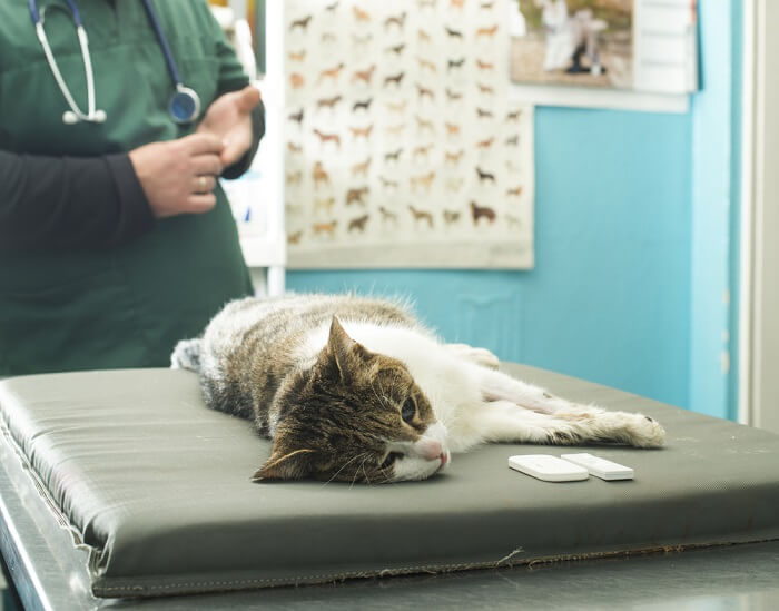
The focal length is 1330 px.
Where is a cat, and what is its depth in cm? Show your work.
Location: (375, 391)
Edges: (171, 357), (662, 441)
Span in the image = sqrt((662 - 171)^2 + (441 - 357)^2) = 498 px
Physical span: about 34.0 cm
Depth = focal length * physical span / span in the image = 1330 * 34.0 / 498 = 90.8 cm
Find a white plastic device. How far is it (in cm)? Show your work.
Location: (548, 467)
Edges: (509, 460), (589, 475)
Span in the image = sqrt((589 - 509)^2 + (475 - 460)^2) = 81 px
Physical span: about 4.8 cm
Depth = focal length * physical span / span in the image = 1330 * 4.8 / 81 = 78.8 cm
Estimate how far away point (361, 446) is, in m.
0.81
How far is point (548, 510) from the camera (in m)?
0.74
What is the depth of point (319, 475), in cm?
79.0
